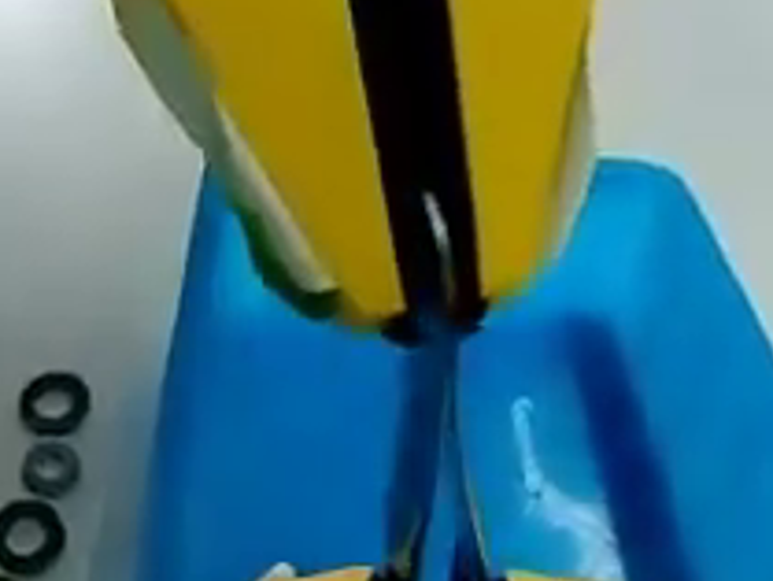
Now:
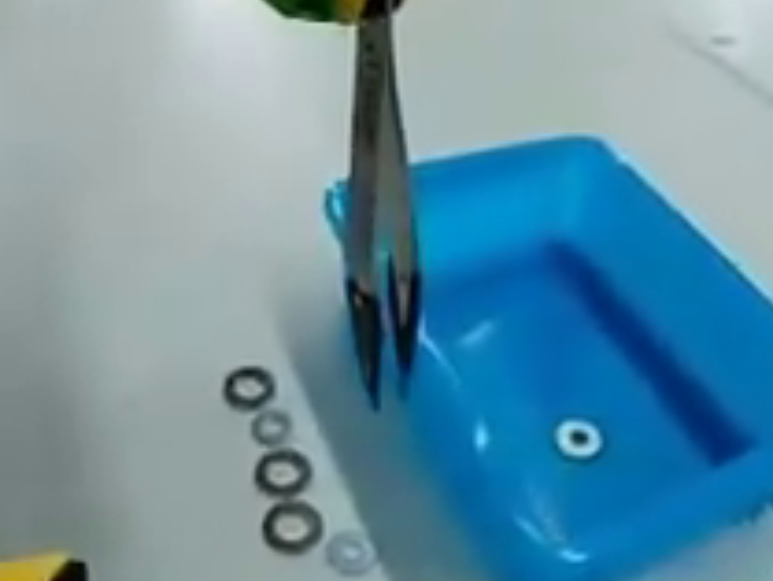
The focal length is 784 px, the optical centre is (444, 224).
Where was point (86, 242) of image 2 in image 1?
[4, 164]
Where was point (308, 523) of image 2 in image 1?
out of view
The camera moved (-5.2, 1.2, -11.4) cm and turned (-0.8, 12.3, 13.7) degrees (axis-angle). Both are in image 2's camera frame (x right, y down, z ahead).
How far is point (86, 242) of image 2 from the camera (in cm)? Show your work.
Same point in image 1: (4, 164)
Lens distortion: too large to triangulate
Depth ≈ 33.0 cm
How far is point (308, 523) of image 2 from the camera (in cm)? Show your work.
Same point in image 1: out of view, so can't triangulate
Depth ≈ 23.1 cm
